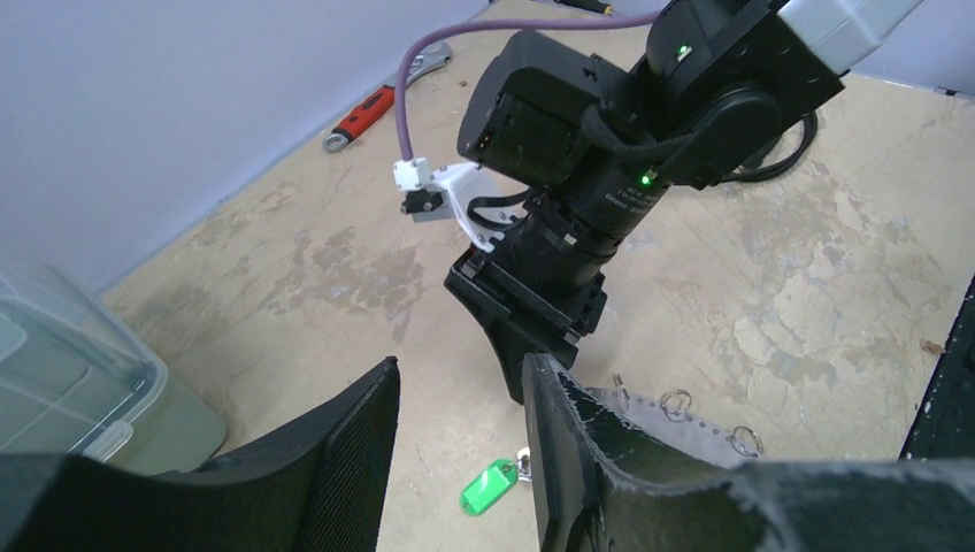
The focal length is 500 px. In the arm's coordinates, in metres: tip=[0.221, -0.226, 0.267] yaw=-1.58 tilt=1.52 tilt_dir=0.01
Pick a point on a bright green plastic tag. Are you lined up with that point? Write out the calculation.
Bright green plastic tag: at (492, 483)
Going straight down, the gripper lands at: (545, 538)
Error right in the image ≈ -0.036 m
Error up in the image ≈ 0.038 m
Image right, in the arm's axes = (cos(yaw), sin(yaw)) = (cos(-1.58), sin(-1.58)) = (-0.009, -1.000)
Image up, in the arm's axes = (-sin(yaw), cos(yaw)) = (1.000, -0.009)
Move = error right × image right + error up × image up = -0.036 × (-0.009, -1.000) + 0.038 × (1.000, -0.009) = (0.038, 0.036) m
Target = tip + move = (0.221, -0.226) + (0.038, 0.036) = (0.259, -0.190) m
Distance to move = √(0.038² + 0.036²) = 0.052 m
Lined up (within 0.02 m)? 0.052 ≥ 0.02, so no
